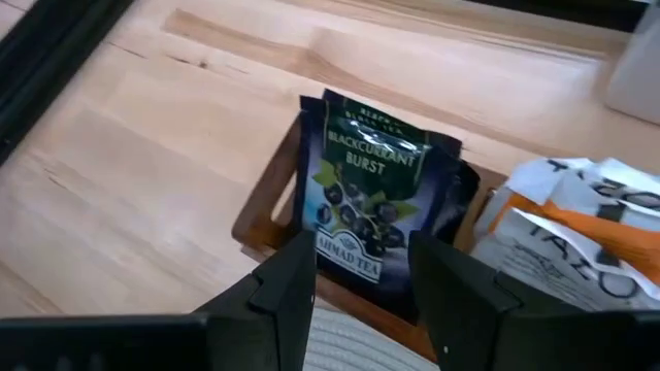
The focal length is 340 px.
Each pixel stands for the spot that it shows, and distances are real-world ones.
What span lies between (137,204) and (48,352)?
0.220m

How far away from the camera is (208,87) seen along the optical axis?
251mm

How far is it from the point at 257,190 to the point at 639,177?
0.130 metres

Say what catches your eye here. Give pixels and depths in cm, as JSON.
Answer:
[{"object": "dark blackcurrant sachet", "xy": [371, 196], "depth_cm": 12.7}]

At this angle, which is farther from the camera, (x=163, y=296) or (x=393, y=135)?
(x=163, y=296)

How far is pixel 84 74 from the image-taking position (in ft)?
0.937

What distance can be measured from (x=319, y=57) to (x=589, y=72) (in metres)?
0.170

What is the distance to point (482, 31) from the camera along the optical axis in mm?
220

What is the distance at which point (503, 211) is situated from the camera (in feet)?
0.370

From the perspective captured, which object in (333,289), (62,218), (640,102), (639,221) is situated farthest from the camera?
(62,218)

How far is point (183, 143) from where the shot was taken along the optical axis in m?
0.238

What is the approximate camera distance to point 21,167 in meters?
0.263

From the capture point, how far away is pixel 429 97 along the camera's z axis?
21.1 centimetres

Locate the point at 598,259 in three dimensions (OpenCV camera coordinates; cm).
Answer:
(8.0, 2.2, 10.0)

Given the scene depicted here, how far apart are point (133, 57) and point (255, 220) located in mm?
231

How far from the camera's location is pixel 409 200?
12.1 cm

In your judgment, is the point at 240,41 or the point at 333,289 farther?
the point at 240,41

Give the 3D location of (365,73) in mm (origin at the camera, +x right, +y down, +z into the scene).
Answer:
(21, -77, 227)
